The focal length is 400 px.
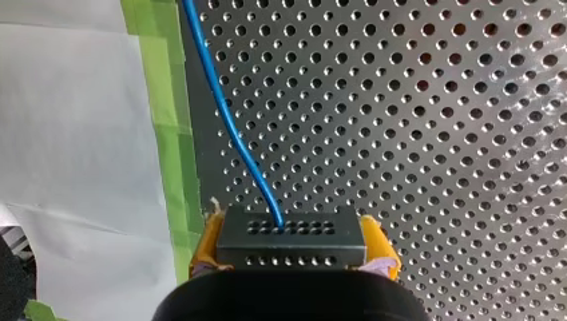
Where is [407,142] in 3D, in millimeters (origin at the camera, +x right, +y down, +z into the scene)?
(99, -24, 328)

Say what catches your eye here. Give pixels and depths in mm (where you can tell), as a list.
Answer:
- perforated table (435, 134): 318 mm
- black connector (292, 244)
- blue cable (218, 100)

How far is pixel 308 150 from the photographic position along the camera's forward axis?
35.5 centimetres

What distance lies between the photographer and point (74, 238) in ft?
1.754

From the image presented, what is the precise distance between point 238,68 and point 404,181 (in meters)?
0.170

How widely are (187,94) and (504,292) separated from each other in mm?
343

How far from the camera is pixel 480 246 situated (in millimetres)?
358

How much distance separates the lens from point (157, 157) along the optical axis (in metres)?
0.408

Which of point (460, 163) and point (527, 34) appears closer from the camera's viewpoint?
point (527, 34)

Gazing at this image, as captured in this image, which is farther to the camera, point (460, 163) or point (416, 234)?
point (416, 234)

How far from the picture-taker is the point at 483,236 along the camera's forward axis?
0.352m

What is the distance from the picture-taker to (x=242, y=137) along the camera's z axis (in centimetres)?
36.8

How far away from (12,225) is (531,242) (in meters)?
0.643

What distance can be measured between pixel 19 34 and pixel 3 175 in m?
0.219

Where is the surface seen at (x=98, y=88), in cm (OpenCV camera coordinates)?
(-18.0, -8.0, 38.9)

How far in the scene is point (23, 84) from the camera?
1.368 ft

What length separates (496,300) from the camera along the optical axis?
0.381 metres

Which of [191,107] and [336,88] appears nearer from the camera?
[336,88]
